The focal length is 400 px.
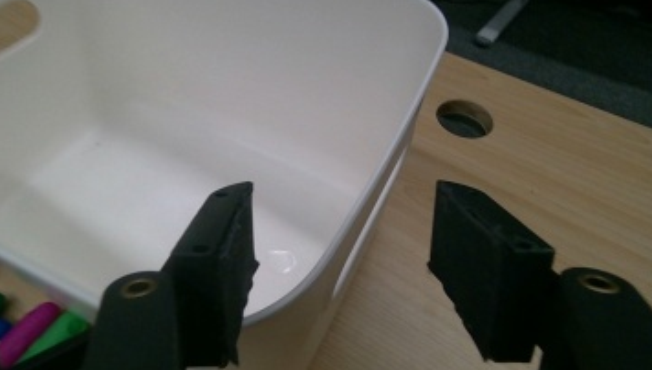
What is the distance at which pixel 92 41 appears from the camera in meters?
0.28

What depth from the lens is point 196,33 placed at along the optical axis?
0.27m

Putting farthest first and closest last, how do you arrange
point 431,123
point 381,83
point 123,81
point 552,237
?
point 431,123 > point 123,81 > point 552,237 > point 381,83

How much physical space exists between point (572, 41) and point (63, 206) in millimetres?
1894

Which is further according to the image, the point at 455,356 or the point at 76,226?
the point at 76,226

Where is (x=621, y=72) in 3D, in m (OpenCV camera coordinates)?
(1.103, -0.421, 1.517)

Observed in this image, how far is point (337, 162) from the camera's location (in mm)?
288

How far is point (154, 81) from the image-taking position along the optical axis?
313 mm

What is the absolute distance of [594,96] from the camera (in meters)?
1.43

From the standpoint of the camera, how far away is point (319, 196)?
0.29 meters

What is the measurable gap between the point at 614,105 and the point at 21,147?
1.67m

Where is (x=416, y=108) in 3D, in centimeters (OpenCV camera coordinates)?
(3.1, -2.6, 13.6)

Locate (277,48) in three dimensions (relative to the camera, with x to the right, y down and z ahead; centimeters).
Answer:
(-3.0, -8.5, 24.6)

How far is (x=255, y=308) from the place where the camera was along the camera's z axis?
0.24 metres

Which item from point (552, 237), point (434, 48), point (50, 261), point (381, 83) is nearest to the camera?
point (434, 48)

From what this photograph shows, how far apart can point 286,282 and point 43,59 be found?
0.22 metres

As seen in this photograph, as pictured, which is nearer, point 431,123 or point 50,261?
point 50,261

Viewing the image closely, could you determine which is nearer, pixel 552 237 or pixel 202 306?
pixel 202 306

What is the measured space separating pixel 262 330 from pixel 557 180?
0.31 metres

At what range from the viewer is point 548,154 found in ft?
1.09

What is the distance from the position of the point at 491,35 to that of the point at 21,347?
1721 millimetres

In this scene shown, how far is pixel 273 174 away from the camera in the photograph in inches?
11.69

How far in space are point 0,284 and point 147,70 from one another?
17.8 cm
